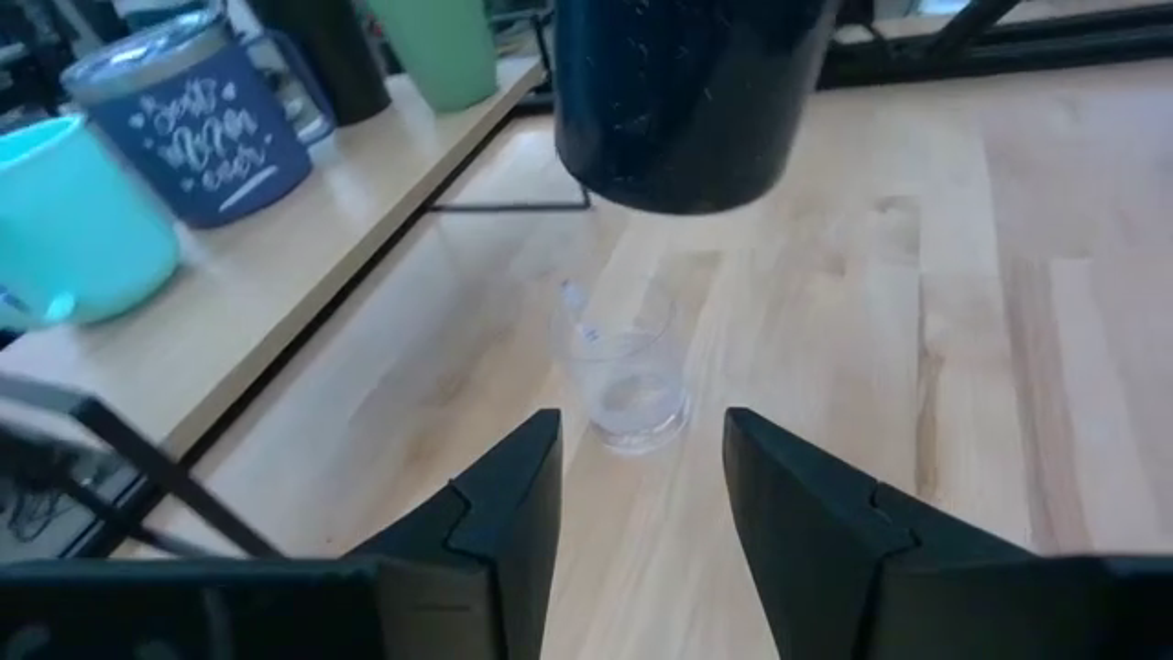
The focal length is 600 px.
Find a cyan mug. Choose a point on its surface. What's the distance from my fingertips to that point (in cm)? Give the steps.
Where the fingertips would meet: at (645, 439), depth: about 11.0 cm
Cyan mug: at (87, 237), depth: about 30.6 cm
Ahead = object depth - fingertip depth = 30.6 - 11.0 = 19.6 cm
Right of the fingertips: about -27.3 cm
Down from the fingertips: about -7.0 cm
Total distance = sqrt(ahead^2 + right^2 + down^2) = sqrt(19.6^2 + (-27.3)^2 + (-7.0)^2) = 34.3 cm
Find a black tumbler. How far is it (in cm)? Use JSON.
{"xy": [349, 74], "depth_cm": 45.9}
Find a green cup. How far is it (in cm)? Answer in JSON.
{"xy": [437, 33], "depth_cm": 39.9}
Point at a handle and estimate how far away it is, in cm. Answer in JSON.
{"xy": [279, 37], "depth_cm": 40.3}
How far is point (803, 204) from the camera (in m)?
0.495
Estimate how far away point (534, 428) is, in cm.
9.5
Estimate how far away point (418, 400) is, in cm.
43.8
